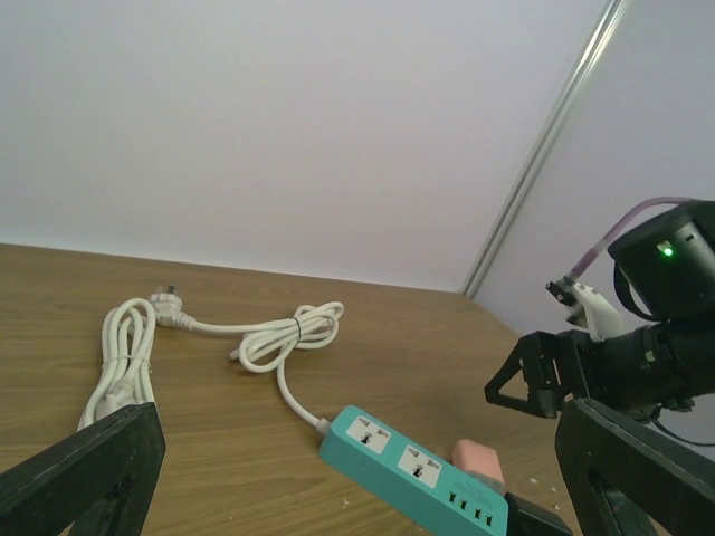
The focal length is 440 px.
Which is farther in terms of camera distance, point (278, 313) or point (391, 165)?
point (391, 165)

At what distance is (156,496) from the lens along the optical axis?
28.6 centimetres

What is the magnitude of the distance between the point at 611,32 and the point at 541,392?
0.809 meters

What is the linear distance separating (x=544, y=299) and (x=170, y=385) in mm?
736

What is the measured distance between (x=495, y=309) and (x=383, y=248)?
323 millimetres

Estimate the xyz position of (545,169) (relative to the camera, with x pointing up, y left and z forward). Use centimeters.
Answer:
(21.6, -39.5, 90.8)

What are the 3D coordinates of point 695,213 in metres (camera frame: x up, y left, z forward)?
(0.038, -0.218, 0.279)

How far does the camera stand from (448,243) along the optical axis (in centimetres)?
91.6

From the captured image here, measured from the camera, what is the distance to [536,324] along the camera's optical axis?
2.906 ft

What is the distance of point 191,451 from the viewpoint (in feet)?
1.075

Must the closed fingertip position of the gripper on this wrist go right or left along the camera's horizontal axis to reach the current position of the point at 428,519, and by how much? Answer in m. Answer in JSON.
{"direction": "right", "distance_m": 0.056}

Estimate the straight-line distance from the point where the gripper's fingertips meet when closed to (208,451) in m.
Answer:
0.284

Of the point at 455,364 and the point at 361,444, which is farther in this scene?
the point at 455,364

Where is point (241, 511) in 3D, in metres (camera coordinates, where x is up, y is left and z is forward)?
(-0.164, 0.078, 0.299)

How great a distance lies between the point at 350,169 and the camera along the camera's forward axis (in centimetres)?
70.4

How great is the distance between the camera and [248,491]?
1.034 feet

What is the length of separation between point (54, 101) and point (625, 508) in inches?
22.98

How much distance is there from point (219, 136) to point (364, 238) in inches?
12.30

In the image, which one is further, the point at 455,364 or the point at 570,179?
the point at 570,179

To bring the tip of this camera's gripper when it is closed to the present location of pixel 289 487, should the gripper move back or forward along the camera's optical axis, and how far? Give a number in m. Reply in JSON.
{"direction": "forward", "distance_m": 0.238}

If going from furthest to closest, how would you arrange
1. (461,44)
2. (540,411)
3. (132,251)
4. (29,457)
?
(461,44), (132,251), (540,411), (29,457)

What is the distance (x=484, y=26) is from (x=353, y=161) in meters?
0.307

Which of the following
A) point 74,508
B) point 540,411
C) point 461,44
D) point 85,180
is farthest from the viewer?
point 461,44

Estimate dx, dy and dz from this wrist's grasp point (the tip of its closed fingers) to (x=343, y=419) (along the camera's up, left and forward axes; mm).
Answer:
(-93, 11, 285)

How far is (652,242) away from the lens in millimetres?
284

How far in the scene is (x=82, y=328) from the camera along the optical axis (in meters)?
0.404

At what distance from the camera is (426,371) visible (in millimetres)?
585
